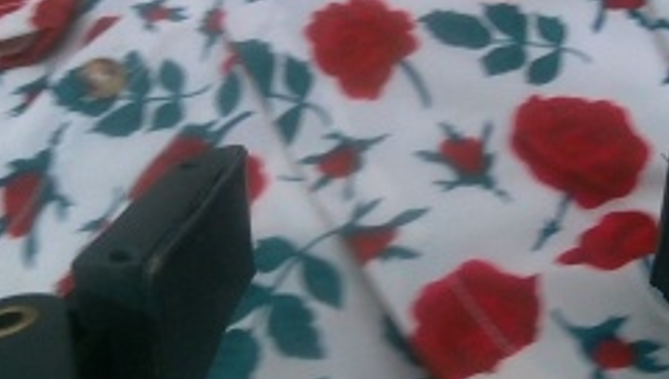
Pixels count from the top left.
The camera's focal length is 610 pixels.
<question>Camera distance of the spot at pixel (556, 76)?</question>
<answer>16.0 cm.</answer>
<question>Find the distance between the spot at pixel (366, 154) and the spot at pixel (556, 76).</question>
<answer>5.7 cm.</answer>
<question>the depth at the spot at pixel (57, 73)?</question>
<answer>18.3 cm.</answer>
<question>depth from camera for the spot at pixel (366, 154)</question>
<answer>15.8 cm.</answer>
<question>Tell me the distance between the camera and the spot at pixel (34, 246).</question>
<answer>15.7 cm.</answer>
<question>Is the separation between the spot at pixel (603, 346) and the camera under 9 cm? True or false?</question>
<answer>False.</answer>
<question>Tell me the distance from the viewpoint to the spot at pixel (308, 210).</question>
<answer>15.2 cm.</answer>
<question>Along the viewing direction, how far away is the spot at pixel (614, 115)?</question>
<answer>14.9 cm.</answer>
